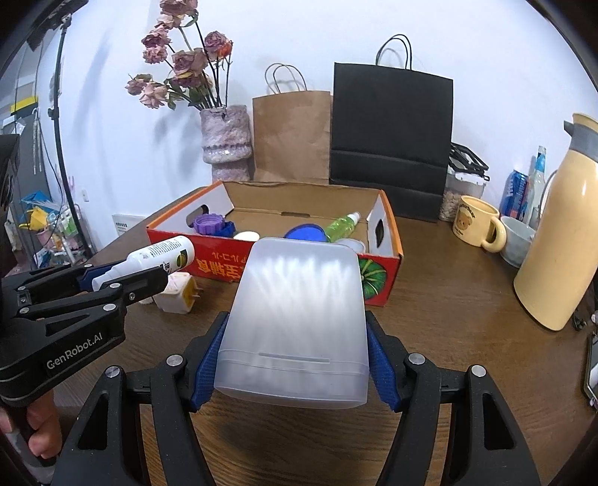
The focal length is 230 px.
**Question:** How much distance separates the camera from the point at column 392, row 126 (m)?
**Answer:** approximately 0.377 m

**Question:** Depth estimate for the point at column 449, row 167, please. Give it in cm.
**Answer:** approximately 37.8 cm

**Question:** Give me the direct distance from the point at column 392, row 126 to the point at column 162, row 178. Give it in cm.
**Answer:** approximately 80.1 cm

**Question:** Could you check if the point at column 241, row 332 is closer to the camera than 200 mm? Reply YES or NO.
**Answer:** YES

